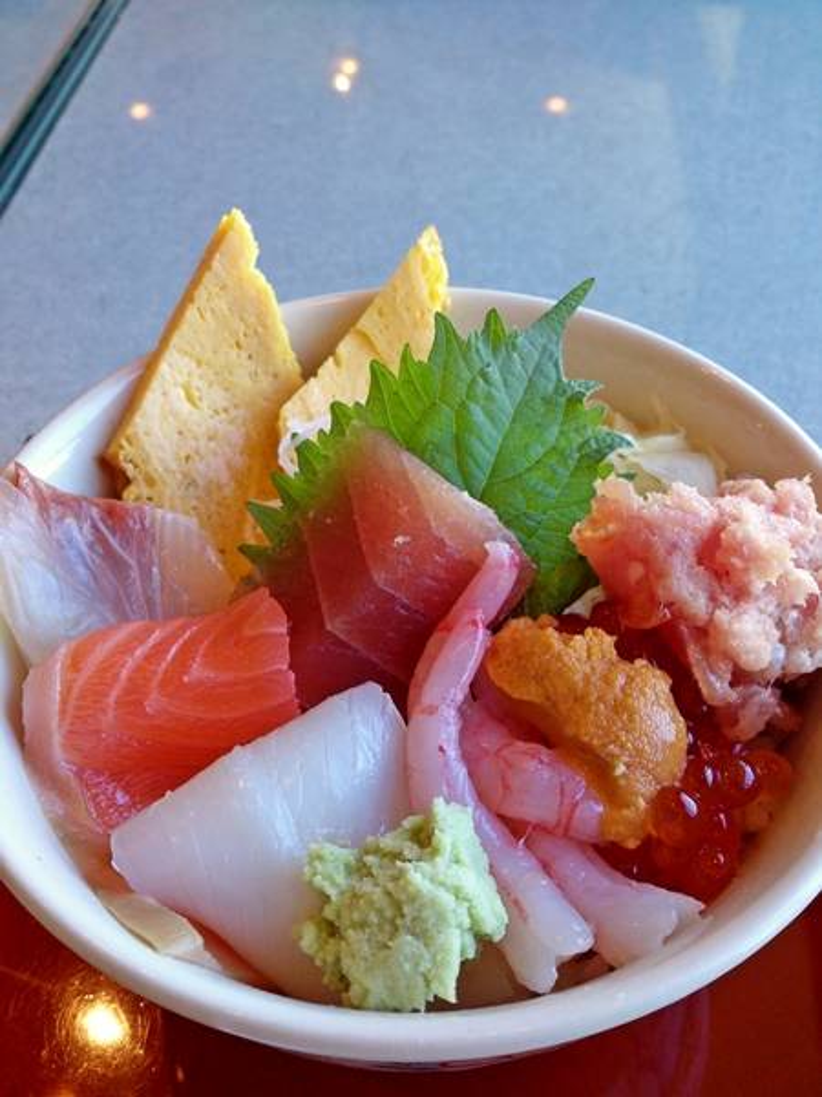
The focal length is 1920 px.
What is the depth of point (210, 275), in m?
0.373
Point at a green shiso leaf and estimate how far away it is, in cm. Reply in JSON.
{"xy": [481, 437], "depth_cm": 34.2}
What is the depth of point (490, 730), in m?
0.308
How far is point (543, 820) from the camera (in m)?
0.300
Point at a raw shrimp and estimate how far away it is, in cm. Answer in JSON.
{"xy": [452, 779], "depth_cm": 29.9}
